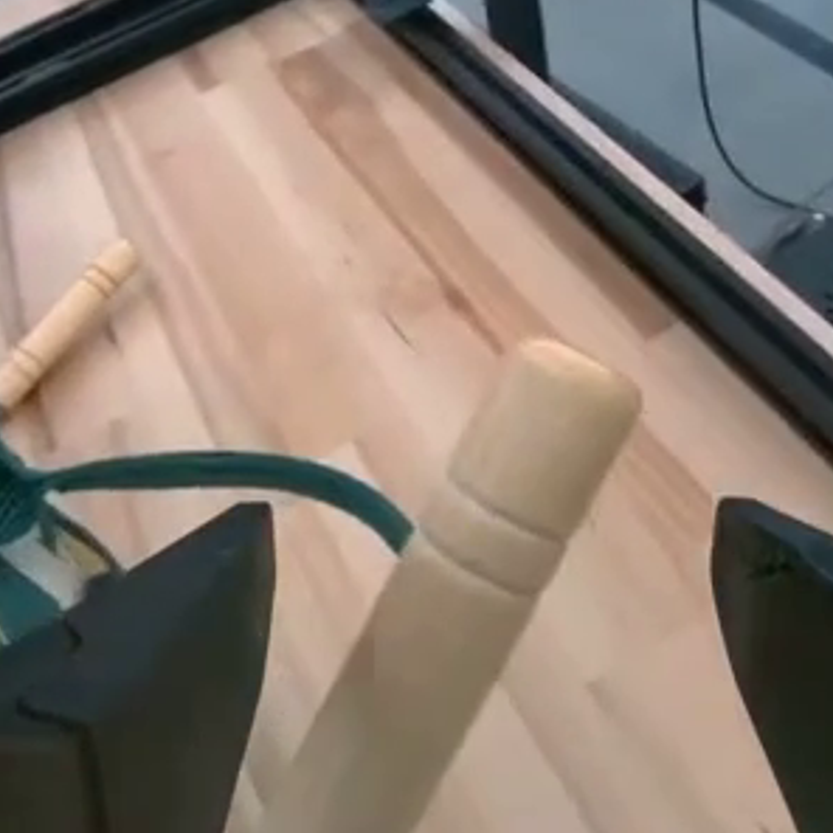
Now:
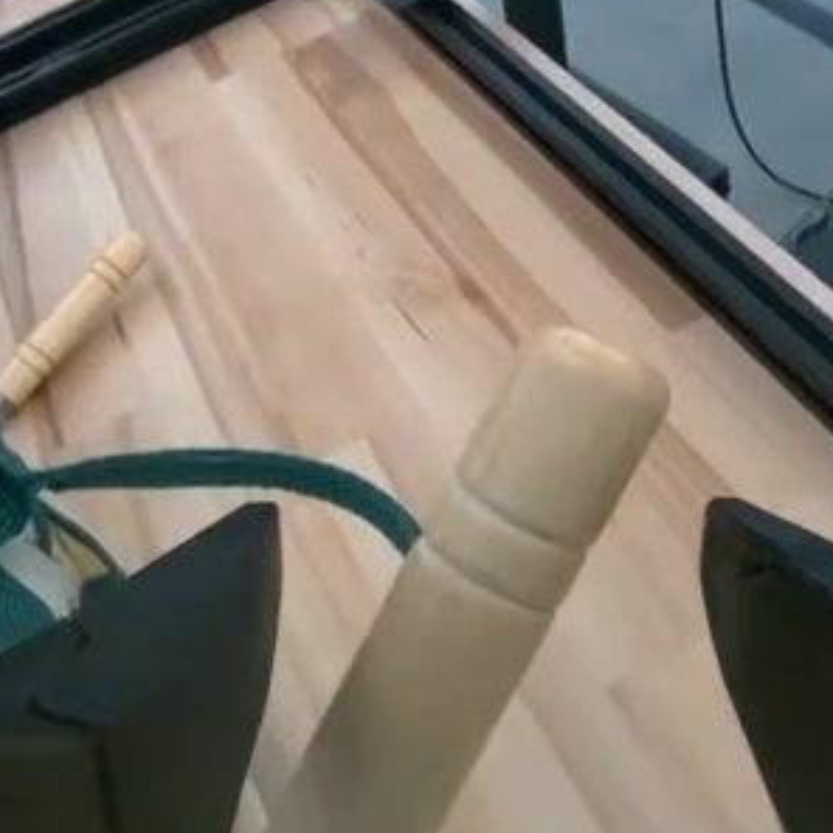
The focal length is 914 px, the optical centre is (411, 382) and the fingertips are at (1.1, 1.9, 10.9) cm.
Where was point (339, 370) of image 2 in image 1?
[327, 375]
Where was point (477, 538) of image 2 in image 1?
[468, 531]
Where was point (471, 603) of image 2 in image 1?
[464, 591]
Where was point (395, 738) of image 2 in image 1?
[387, 723]
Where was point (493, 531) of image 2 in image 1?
[483, 524]
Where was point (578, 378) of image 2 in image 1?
[558, 386]
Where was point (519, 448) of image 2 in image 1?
[505, 449]
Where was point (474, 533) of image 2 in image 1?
[465, 526]
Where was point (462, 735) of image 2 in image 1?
[452, 716]
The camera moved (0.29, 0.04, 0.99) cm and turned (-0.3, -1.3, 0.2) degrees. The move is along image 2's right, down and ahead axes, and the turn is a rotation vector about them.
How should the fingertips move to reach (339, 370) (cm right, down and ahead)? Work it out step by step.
Match in image 1: (327, 375)
Lens distortion: small
Corrected for the turn = (327, 375) rotated by (0.3, 1.3, -0.2) degrees = (348, 370)
Parallax in x = 348 - 339 = 9 px, too small to triangulate
Estimated depth ≈ 36.3 cm
Right of the camera = (x - centre x) * depth / focal length = (339 - 411) * 36.3 / 914 = -2.9 cm
Down from the camera = (y - centre y) * depth / focal length = (370 - 382) * 36.3 / 914 = -0.5 cm
Offset = (right, down, depth) - fingertips = (-2.9, -0.5, 36.3) - (1.1, 1.9, 10.9) = (-4.0, -2.4, 25.4) cm
Would closing now pinch that exact spot? no
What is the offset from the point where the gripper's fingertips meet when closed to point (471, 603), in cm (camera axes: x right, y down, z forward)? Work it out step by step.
Match in image 1: (464, 591)
Lens distortion: small
Corrected for the turn = (464, 591) rotated by (0.3, 1.3, -0.2) degrees = (485, 586)
Parallax in y = 586 - 603 = -17 px
Pixels from centre = 586 - 382 = 204 px
Depth = (focal length * move down - pixels from centre * move ahead) / parallax = (914 * 0.04 - 204 * 0.99) / (-17) = (36.56 - 201.96) / (-17) = -165.4 / (-17) = 9.7 cm
Right of the camera = (x - centre x) * depth / focal length = (471 - 411) * 9.7 / 914 = 0.6 cm
Down from the camera = (y - centre y) * depth / focal length = (603 - 382) * 9.7 / 914 = 2.3 cm
Offset = (right, down, depth) - fingertips = (0.6, 2.3, 9.7) - (1.1, 1.9, 10.9) = (-0.5, 0.4, -1.2) cm
Would closing now pinch that exact spot? yes
